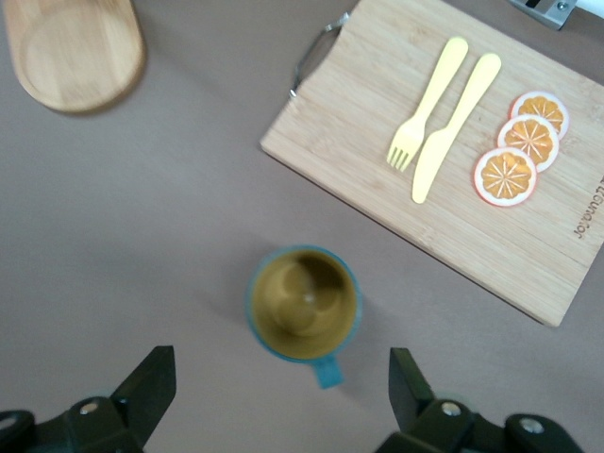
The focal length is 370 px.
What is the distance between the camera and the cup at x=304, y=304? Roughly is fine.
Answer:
35 centimeters
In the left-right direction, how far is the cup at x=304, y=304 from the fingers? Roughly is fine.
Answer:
1 centimeter to the right
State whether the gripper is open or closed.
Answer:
It is open
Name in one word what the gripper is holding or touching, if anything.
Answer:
Nothing
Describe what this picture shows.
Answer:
A blue-rimmed mug sits on a grey table near a wooden cutting board with a toy fork, a toy knife and three citrus slices on it, with a wooden tray in the corner and two black gripper fingers at the bottom edge.
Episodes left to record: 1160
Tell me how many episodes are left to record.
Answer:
There are 1160 episodes left to record.
